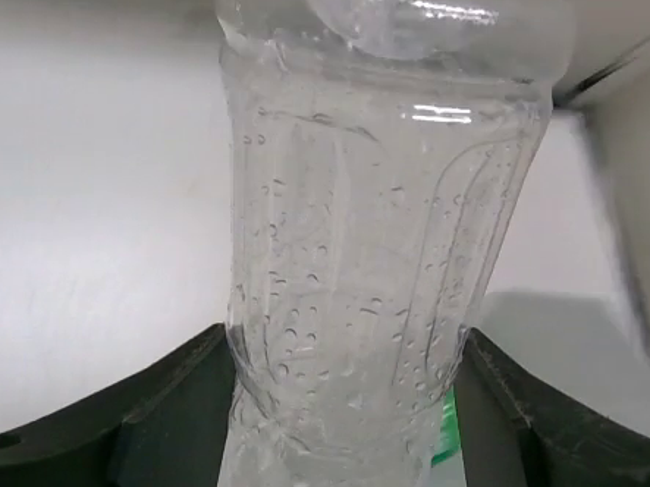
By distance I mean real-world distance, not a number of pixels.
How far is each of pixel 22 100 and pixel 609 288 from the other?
695 mm

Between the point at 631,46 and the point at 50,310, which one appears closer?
the point at 50,310

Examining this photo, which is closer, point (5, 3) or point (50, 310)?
point (50, 310)

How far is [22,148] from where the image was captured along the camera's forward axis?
18.32 inches

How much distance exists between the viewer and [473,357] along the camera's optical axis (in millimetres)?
118

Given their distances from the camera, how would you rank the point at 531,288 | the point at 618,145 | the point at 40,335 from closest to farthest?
the point at 40,335 < the point at 531,288 < the point at 618,145

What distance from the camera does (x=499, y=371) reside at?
105 mm

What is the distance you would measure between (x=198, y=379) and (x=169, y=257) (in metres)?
0.394

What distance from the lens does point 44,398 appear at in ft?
1.403

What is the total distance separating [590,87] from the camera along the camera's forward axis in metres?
0.851

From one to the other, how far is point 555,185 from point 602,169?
11.3cm

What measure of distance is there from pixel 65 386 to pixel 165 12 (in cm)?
34.1

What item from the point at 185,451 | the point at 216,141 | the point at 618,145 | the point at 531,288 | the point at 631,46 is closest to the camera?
the point at 185,451

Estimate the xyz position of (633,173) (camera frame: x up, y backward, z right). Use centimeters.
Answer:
(11.2, -89.1, 49.2)

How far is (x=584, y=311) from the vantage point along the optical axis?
0.703m

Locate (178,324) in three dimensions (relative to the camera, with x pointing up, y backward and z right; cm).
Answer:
(-6.8, -48.3, -12.1)

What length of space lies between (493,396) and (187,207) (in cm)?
44.5

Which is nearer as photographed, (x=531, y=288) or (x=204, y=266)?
(x=204, y=266)

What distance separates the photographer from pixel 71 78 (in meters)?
0.496

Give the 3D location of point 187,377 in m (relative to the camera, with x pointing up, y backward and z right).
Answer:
(-0.025, -0.108, -0.025)

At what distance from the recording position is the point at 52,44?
495mm

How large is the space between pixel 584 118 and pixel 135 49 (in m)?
0.624

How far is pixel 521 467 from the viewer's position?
3.12 inches
